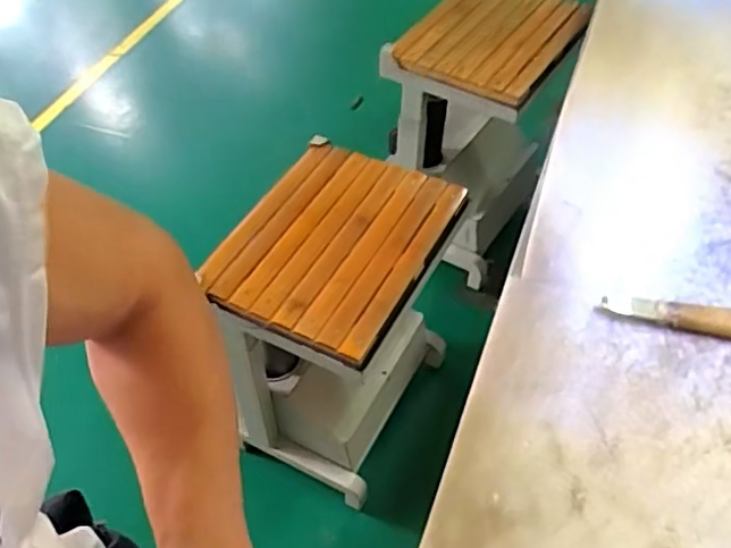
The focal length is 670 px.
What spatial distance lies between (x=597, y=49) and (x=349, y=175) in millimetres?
416

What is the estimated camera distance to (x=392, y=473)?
124.8 cm

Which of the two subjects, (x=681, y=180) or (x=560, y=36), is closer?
(x=681, y=180)

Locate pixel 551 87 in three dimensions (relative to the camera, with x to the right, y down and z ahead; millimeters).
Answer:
(392, -394, 1468)

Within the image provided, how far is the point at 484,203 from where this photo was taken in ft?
5.046

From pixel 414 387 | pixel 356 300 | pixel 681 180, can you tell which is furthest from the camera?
pixel 414 387

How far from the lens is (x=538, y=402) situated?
522 millimetres

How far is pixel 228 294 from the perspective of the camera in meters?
0.955

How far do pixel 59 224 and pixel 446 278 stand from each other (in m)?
1.229

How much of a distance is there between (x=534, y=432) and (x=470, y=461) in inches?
2.23

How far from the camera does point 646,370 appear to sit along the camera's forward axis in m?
0.538

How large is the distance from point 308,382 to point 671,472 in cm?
73.2

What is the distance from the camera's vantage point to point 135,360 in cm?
44.8

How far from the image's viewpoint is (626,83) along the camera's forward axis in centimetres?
81.0

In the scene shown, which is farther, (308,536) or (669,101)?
(308,536)

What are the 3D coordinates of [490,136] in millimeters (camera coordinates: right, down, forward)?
(286, -314, 1578)

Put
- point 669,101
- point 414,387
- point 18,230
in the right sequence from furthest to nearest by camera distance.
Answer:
point 414,387, point 669,101, point 18,230

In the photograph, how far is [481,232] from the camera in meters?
1.545

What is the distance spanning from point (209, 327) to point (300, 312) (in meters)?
0.477

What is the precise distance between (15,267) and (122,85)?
6.926 feet

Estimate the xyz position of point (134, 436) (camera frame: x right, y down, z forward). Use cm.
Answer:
(-16.1, 11.3, 45.3)

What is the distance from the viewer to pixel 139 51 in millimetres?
2227

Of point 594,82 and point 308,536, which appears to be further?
point 308,536
